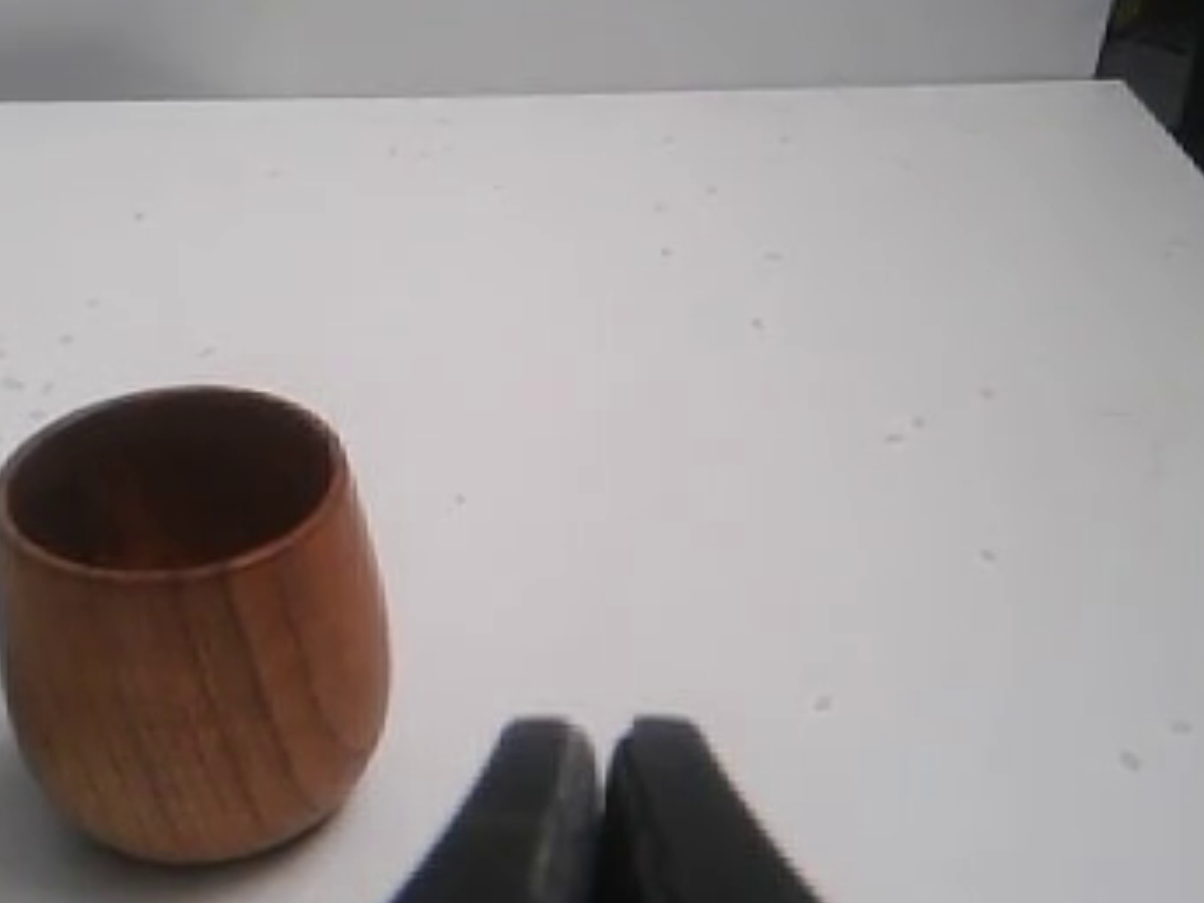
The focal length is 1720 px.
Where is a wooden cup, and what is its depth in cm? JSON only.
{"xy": [194, 635], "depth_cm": 31.0}
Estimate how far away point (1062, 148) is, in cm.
67.4
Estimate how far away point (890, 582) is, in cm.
43.9
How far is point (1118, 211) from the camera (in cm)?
62.6
